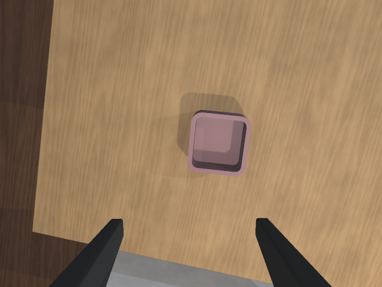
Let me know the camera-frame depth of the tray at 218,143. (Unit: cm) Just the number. 47.8
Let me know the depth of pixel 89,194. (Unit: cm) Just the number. 51.3
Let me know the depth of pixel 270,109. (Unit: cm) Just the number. 46.5
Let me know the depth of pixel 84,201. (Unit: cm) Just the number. 51.6
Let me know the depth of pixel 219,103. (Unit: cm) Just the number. 46.7
